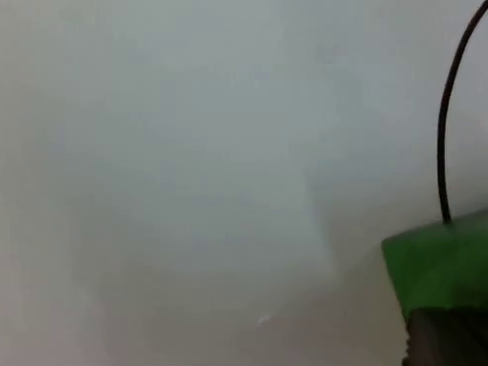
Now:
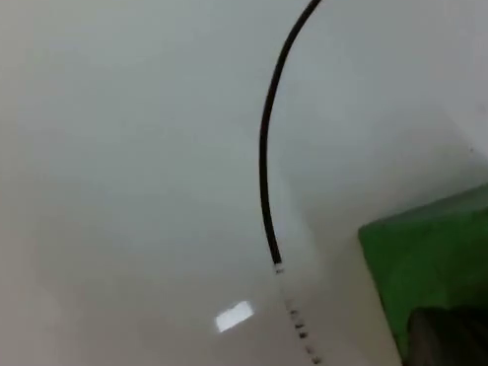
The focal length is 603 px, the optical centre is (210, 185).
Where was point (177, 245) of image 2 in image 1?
[349, 216]
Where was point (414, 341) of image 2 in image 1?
on the gripper
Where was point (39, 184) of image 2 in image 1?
[225, 147]
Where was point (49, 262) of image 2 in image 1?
[231, 221]
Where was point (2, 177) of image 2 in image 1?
[192, 137]
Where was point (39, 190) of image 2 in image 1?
[225, 153]
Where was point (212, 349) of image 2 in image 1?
[378, 320]
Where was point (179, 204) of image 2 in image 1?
[352, 178]
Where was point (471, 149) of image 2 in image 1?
out of view
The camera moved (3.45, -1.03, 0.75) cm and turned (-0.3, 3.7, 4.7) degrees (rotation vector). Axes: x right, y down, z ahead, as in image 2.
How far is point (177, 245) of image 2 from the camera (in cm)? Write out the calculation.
In image 1: (349, 216)
Lens distortion: small
Corrected for the turn = (349, 216) rotated by (0.3, -3.7, -4.7) degrees = (310, 203)
Parallax in x = 310 − 177 = 133 px
Pixels from centre = 310 − 210 = 100 px
Depth = (focal length × move right − pixels from centre × move ahead) ÷ parallax = (603 × 3.45 − 100 × 0.75) ÷ 133 = (2080.35 − 75) ÷ 133 = 2005.35 ÷ 133 = 15.1 cm
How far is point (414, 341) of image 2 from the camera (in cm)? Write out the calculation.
In image 1: it moves with the camera, so can't triangulate
Estimated depth ≈ 11.3 cm
